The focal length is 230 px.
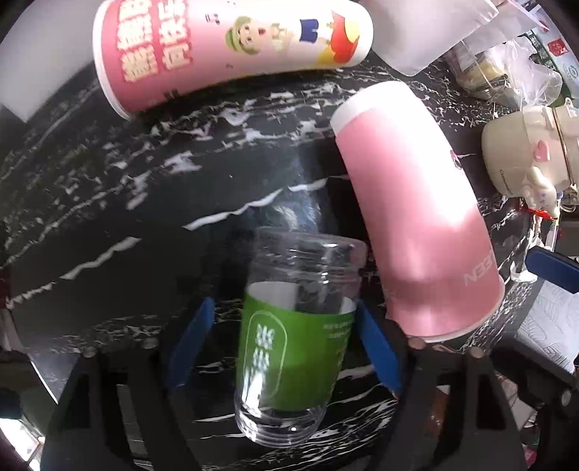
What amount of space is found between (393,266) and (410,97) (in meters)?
0.094

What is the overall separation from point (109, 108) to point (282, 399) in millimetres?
224

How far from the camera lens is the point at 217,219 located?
0.138m

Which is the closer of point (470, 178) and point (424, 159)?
point (424, 159)

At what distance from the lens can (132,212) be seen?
0.411 ft

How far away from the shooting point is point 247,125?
139 mm

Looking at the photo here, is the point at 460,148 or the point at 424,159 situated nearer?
the point at 424,159

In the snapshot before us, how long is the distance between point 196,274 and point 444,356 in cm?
14.1

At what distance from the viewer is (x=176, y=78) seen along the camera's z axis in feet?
0.284

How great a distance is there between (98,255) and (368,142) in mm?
188

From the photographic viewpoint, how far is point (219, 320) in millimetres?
140

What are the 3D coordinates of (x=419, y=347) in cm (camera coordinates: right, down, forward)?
(5.1, 4.4, 7.2)

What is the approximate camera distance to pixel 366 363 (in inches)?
6.46

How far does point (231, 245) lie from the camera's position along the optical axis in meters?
0.140

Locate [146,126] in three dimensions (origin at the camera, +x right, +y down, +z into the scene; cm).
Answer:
(-10.0, -7.7, 12.4)

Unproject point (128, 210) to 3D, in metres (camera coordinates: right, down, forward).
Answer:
(-0.108, -0.016, 0.125)

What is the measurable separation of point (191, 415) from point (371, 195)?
21.6 cm

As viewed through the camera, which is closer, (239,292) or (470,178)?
(239,292)

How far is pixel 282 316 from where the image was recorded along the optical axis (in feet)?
0.288

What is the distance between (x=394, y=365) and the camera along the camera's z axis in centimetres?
6.9

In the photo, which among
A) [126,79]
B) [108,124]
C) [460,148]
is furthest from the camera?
[460,148]

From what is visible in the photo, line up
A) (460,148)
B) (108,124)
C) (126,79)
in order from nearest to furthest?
(126,79)
(108,124)
(460,148)

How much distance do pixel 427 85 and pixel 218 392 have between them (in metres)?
0.349
